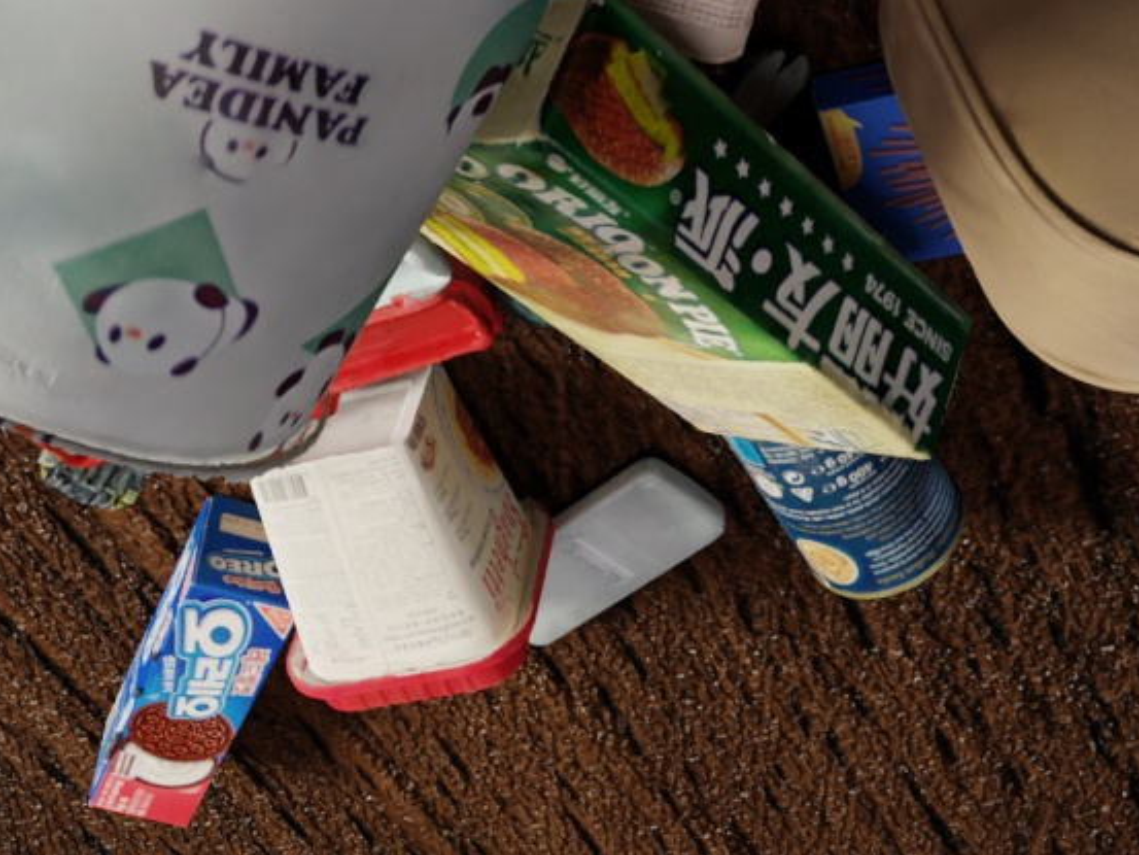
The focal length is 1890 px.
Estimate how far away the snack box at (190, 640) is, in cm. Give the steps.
Edges: (255, 506), (115, 813)
Actual span ≈ 17.0 cm
Span in the image = √((255 - 115)² + (813 - 506)²) = 337 px
Depth = focal length · actual span / span in the image = 1890 · 17.0 / 337 = 95.3 cm
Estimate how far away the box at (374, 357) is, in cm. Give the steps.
Edges: (72, 466), (458, 263)
Actual span ≈ 17.3 cm
Span in the image = √((458 - 72)² + (466 - 263)²) = 436 px
Depth = focal length · actual span / span in the image = 1890 · 17.3 / 436 = 75.0 cm
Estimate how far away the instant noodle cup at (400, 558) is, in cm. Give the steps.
Edges: (400, 377), (400, 703)
Actual span ≈ 14.5 cm
Span in the image = 703 - 377 = 326 px
Depth = focal length · actual span / span in the image = 1890 · 14.5 / 326 = 84.1 cm
